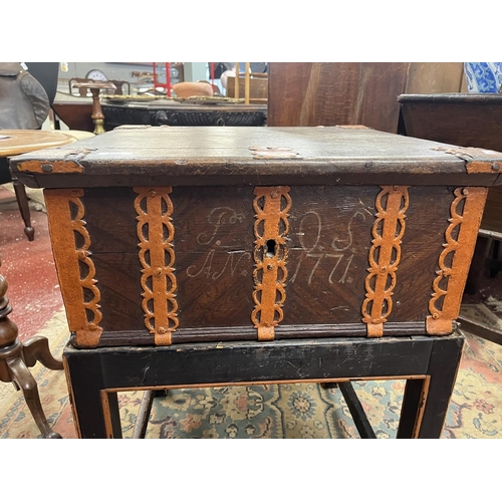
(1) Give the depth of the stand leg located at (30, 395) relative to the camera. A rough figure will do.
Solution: 1.14 m
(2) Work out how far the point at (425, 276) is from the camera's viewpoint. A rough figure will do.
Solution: 0.91 m
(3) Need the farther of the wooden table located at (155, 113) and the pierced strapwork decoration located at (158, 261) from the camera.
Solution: the wooden table
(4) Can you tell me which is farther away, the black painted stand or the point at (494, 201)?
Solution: the point at (494, 201)
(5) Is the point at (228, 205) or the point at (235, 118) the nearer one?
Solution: the point at (228, 205)
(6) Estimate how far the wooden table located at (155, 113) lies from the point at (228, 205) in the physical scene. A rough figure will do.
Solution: 1.68 m
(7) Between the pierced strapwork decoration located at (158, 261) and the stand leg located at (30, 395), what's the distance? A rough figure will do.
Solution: 0.45 m
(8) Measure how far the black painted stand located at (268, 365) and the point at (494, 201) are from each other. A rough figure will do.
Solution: 0.71 m
